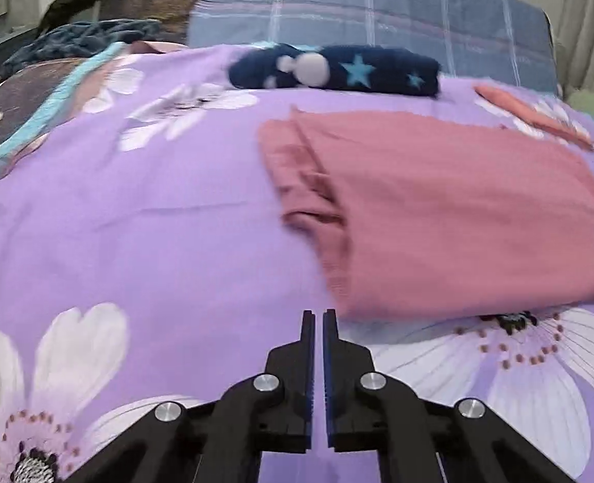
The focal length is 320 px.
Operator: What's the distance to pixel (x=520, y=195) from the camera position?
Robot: Roughly 248 mm from the viewpoint.
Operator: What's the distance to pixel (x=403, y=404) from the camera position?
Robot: Roughly 67 mm from the viewpoint.
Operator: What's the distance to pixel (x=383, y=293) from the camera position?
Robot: Roughly 162 mm from the viewpoint.
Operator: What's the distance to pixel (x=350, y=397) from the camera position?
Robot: Roughly 75 mm from the viewpoint.
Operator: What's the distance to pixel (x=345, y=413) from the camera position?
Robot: Roughly 70 mm from the viewpoint.
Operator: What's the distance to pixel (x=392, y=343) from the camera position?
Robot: Roughly 159 mm from the viewpoint.
